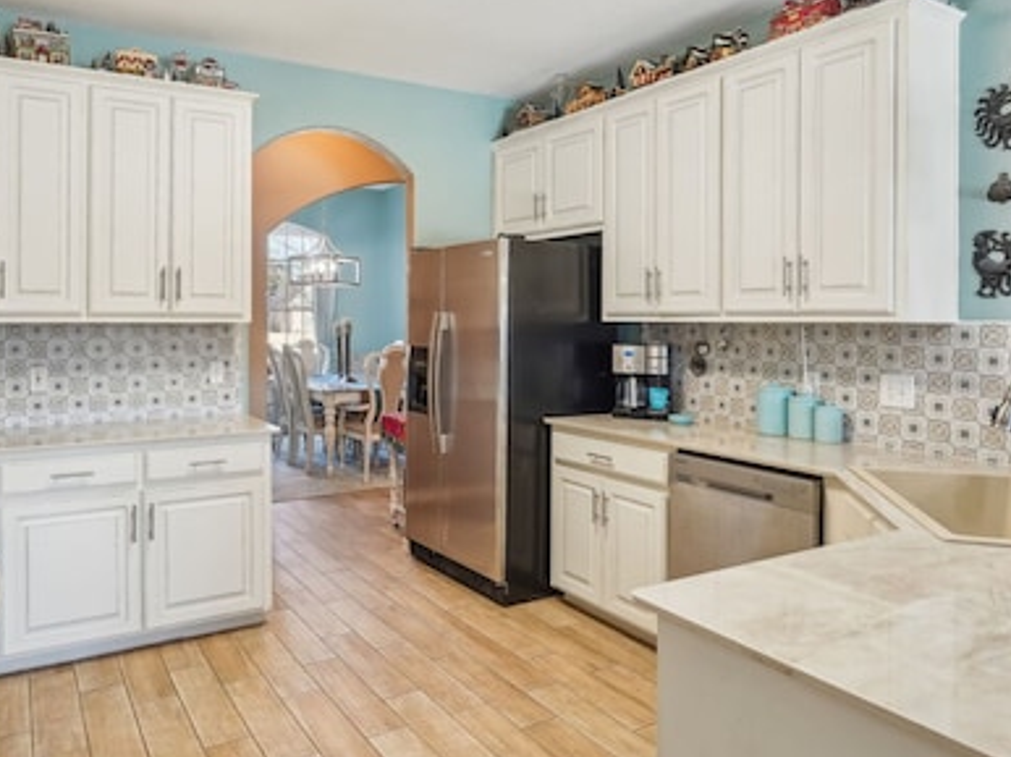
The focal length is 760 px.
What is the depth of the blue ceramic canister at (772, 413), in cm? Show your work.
Opposite edges: (776, 382), (769, 436)
Actual size ≈ 21.5 cm
Size in the image = √((776 - 769)² + (436 - 382)²) = 54 px
Distance from the camera = focal length × actual size / size in the image = 760 × 21.5 / 54 = 302.6 cm
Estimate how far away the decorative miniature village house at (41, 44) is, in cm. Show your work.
Opposite edges: (5, 37), (70, 47)
Actual size ≈ 26.8 cm
Size in the image = √((70 - 5)² + (47 - 37)²) = 66 px
Distance from the camera = focal length × actual size / size in the image = 760 × 26.8 / 66 = 308.6 cm
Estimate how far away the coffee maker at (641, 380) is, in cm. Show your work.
Opposite edges: (641, 343), (641, 416)
Actual size ≈ 34.2 cm
Size in the image = 416 - 343 = 73 px
Distance from the camera = focal length × actual size / size in the image = 760 × 34.2 / 73 = 356.1 cm
